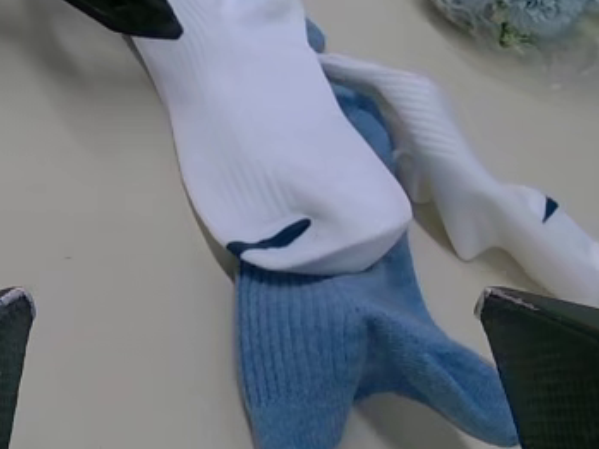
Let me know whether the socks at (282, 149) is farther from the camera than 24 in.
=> No
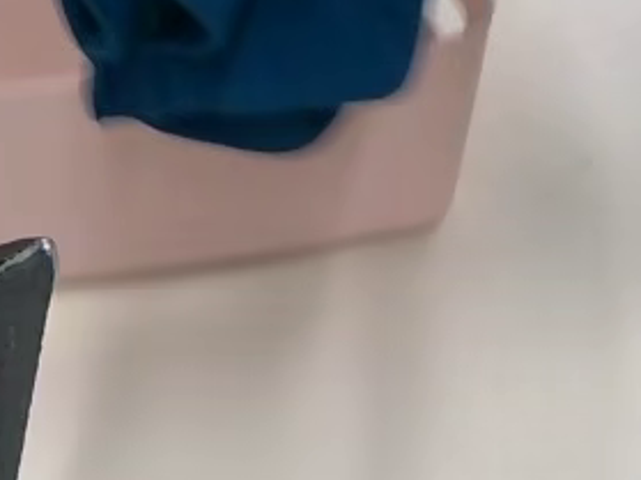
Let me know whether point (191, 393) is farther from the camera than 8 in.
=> Yes
